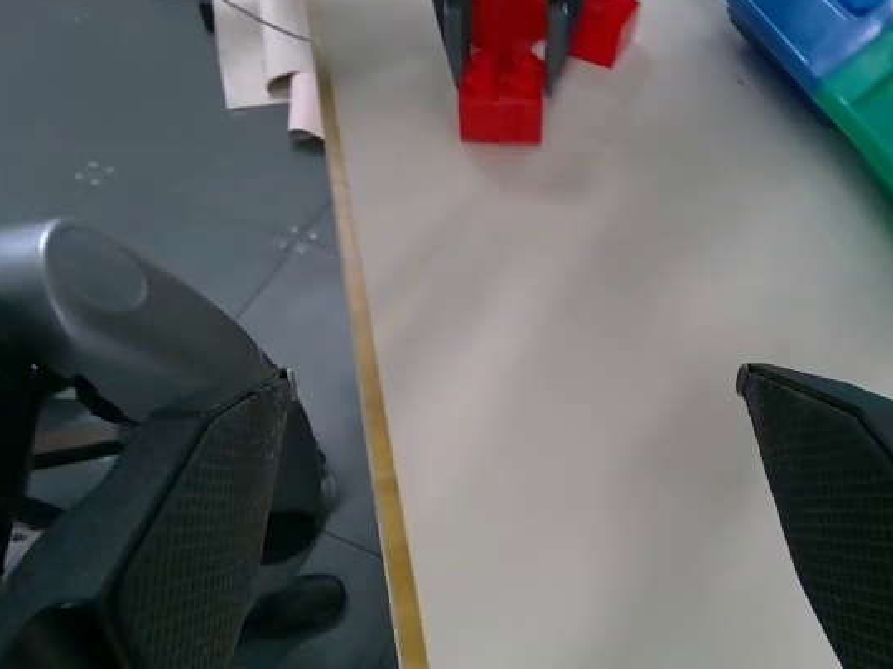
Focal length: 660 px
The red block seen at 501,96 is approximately 32 mm in width.
